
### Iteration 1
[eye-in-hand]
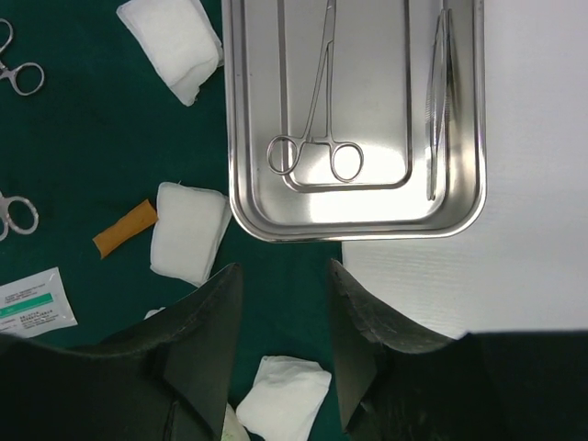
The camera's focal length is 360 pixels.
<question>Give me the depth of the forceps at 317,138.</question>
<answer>Roughly 0.262 meters from the viewpoint.</answer>

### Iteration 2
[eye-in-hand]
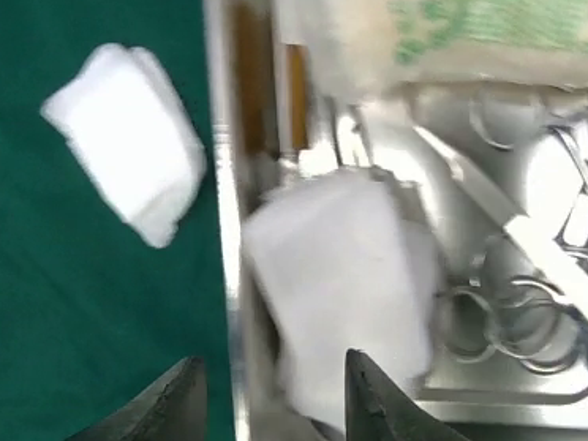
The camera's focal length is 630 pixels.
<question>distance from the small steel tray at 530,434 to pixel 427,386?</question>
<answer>~0.041 meters</answer>
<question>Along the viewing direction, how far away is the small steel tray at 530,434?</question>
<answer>Roughly 0.224 meters.</answer>
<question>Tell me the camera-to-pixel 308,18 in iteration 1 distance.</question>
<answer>Approximately 0.258 meters.</answer>
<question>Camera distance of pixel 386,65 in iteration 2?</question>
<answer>Estimated at 0.196 meters.</answer>

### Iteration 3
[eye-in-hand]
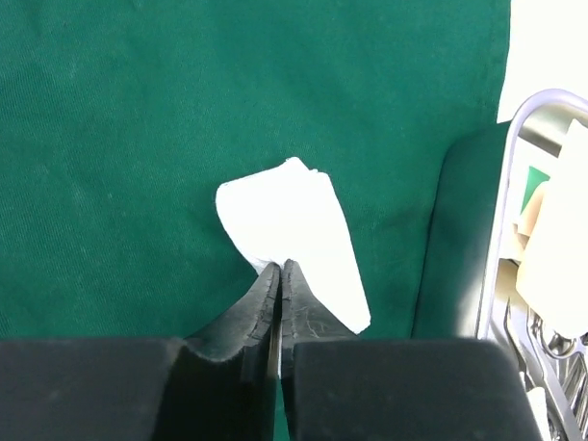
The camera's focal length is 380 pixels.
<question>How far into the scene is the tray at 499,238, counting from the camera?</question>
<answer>I'd say 0.139 meters.</answer>

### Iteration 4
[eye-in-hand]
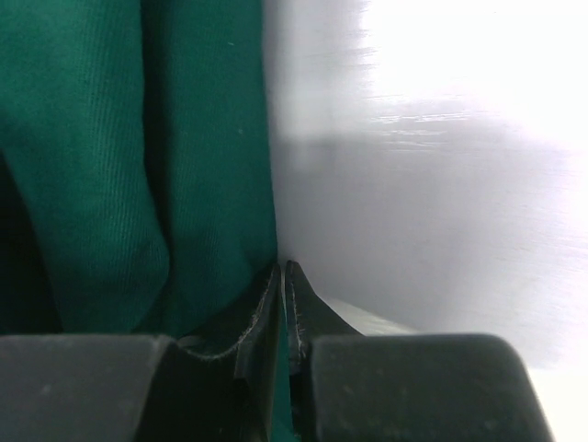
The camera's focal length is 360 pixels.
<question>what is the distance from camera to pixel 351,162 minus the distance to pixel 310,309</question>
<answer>It's 0.021 meters deeper.</answer>
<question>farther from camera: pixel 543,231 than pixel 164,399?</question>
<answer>Yes.</answer>
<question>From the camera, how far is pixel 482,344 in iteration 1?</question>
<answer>That's 0.033 meters.</answer>
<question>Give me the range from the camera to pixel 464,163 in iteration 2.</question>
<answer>It's roughly 0.225 meters from the lens.</answer>
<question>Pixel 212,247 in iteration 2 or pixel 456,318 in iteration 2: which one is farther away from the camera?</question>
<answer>Probably pixel 212,247 in iteration 2.</answer>
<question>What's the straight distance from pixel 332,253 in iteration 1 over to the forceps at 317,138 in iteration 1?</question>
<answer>0.085 meters</answer>
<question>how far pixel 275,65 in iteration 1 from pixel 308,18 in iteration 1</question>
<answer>approx 0.040 meters</answer>
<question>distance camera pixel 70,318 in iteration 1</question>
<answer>0.290 meters.</answer>
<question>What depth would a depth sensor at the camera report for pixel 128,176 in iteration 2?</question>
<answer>Maybe 0.277 meters.</answer>
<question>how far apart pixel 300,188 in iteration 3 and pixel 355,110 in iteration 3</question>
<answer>roughly 0.046 meters</answer>
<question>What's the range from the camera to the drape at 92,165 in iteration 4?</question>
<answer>It's about 0.105 meters away.</answer>
